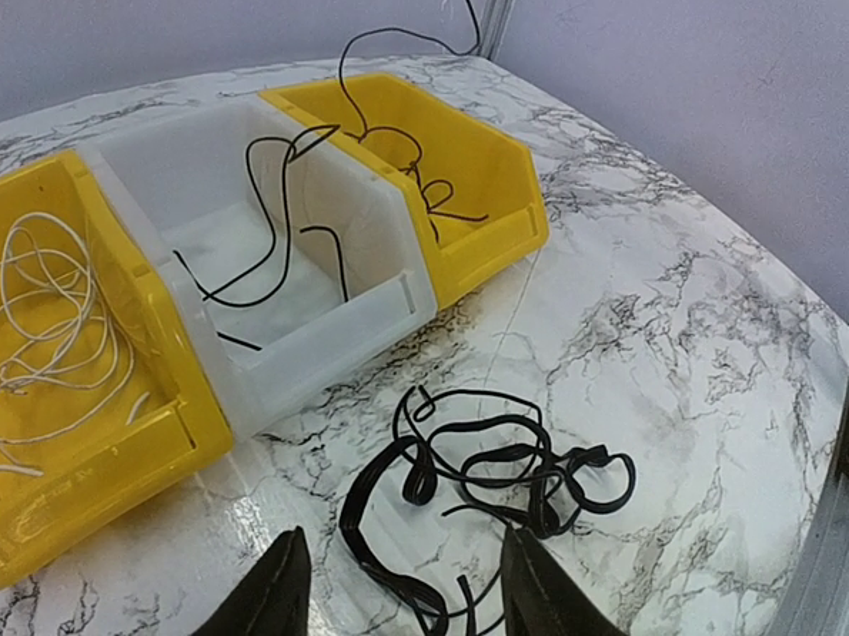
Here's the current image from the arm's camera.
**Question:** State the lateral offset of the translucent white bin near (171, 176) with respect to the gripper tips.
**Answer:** Left by 143 millimetres.

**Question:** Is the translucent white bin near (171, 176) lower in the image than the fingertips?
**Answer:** No.

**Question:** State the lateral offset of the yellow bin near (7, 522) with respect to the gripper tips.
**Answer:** Left by 136 millimetres.

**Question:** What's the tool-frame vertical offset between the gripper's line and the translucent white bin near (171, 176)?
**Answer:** Up by 47 millimetres.

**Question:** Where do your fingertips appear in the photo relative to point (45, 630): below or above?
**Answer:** Above.

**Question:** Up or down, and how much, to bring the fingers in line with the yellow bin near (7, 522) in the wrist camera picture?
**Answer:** Down by 29 millimetres.

